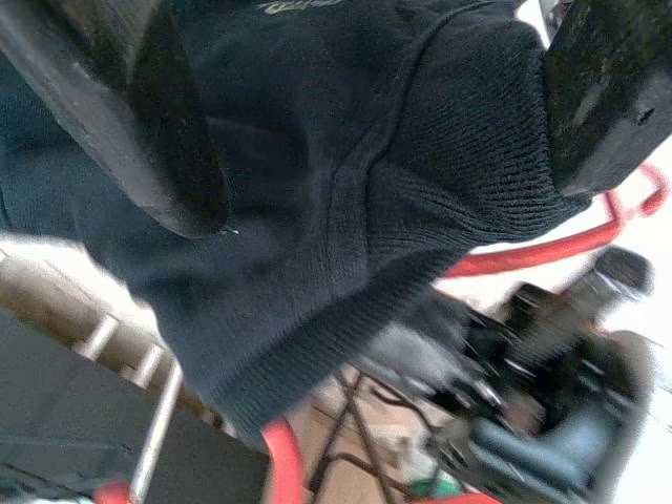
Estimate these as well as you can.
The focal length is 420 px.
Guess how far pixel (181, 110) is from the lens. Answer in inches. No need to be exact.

3 inches

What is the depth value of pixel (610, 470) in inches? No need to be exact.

4 inches

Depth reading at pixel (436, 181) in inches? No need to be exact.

4 inches

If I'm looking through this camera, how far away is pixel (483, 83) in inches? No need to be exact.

4 inches

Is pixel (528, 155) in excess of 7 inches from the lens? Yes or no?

no

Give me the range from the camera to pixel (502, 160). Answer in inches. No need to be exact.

3 inches

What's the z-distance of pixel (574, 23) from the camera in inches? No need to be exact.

3 inches

